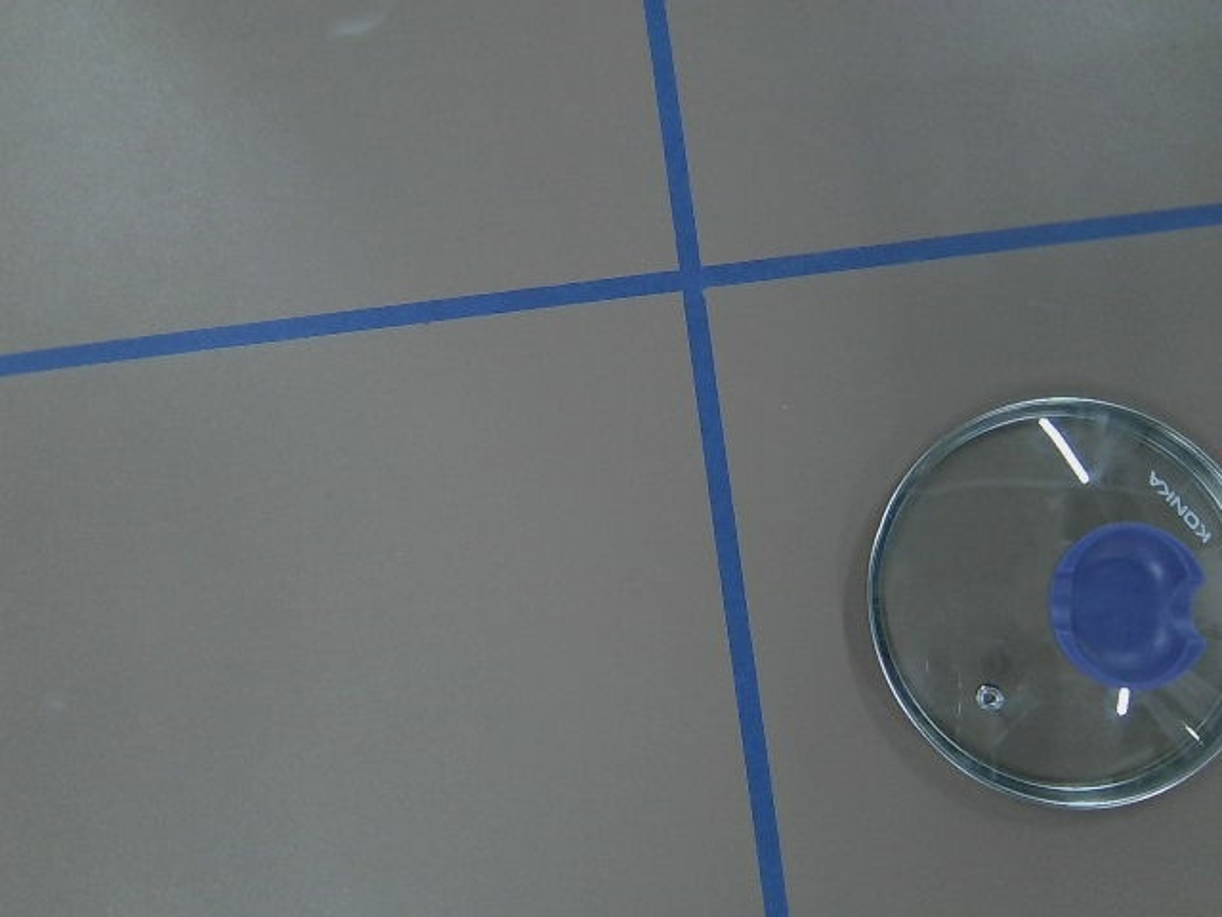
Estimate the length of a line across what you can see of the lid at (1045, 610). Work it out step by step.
True span ~ 17.6 cm
Opposite edges: (1045, 400), (1045, 801)
Span in the image = 801 - 400 = 401 px
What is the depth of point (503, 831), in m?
0.39
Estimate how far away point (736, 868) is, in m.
0.39
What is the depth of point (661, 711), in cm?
39.6
